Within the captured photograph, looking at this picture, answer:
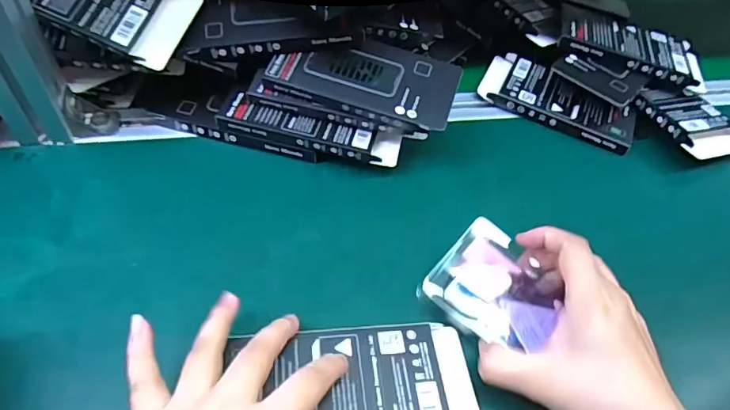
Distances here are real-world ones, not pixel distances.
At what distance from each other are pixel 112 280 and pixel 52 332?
0.046 meters

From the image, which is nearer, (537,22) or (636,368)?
(636,368)

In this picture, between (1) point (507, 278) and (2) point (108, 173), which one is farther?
(2) point (108, 173)

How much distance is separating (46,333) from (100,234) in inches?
2.95

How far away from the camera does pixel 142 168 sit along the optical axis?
38.7cm

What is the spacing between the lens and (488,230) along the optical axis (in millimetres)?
344

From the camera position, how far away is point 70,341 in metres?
0.306

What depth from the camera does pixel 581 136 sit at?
1.528ft

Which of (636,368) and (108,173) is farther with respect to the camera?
(108,173)

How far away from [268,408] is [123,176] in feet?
0.796

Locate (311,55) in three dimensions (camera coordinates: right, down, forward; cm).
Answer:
(-4.5, -12.5, 39.8)

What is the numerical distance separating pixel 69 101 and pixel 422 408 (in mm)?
354

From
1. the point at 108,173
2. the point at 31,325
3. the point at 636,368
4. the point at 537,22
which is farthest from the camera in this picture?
the point at 537,22

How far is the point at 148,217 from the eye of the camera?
36.1 centimetres

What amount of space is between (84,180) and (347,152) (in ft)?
0.685

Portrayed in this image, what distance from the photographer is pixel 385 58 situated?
0.406m

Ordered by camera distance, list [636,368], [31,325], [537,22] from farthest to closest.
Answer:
[537,22]
[31,325]
[636,368]

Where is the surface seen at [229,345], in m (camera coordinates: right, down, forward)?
(-0.080, 0.083, 0.280)

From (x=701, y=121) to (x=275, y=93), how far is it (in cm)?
40.0

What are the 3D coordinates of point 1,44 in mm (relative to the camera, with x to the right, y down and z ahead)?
(-245, -108, 322)

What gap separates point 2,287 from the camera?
1.033 ft

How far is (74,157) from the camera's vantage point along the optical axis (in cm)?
38.9

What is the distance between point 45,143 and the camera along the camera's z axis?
15.49 inches
